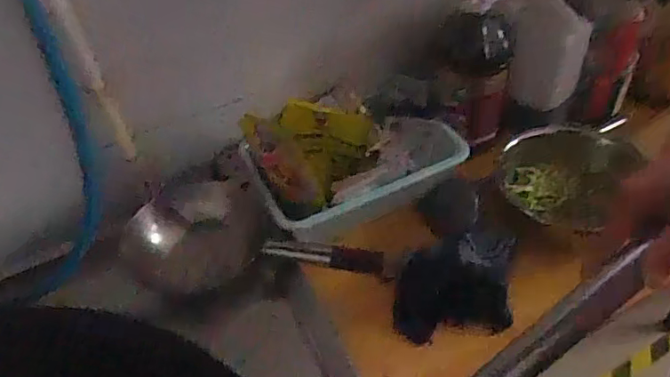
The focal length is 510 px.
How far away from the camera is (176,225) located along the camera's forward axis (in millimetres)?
802

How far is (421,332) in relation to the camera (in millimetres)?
765

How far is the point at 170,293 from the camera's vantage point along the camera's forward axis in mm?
811

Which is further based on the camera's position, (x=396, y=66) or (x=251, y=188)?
(x=396, y=66)

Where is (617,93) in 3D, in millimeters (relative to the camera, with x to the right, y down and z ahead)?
(565, -189, 1014)

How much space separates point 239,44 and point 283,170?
24.6 centimetres

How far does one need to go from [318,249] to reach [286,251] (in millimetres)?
48

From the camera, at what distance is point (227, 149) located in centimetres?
94.7

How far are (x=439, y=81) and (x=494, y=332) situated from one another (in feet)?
1.48

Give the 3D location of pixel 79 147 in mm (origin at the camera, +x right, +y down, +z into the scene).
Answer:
(-418, -68, 829)

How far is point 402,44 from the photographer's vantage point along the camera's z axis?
3.168 ft

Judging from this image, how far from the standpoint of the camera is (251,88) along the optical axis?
3.140 ft

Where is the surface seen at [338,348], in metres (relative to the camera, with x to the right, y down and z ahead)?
(0.005, 0.238, 0.756)

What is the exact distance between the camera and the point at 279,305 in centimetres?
79.4

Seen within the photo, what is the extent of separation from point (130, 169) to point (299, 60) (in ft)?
1.19

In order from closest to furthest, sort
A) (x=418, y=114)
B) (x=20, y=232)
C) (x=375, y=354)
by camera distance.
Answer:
(x=375, y=354) → (x=20, y=232) → (x=418, y=114)

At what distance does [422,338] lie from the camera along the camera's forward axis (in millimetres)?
761

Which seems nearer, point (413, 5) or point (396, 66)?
point (413, 5)

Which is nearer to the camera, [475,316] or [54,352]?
[475,316]

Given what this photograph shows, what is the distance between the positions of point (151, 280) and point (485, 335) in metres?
0.52

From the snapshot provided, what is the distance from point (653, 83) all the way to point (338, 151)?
67.5 centimetres

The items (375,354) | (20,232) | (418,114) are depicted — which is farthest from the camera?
(418,114)

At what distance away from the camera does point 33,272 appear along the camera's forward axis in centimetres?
83.9
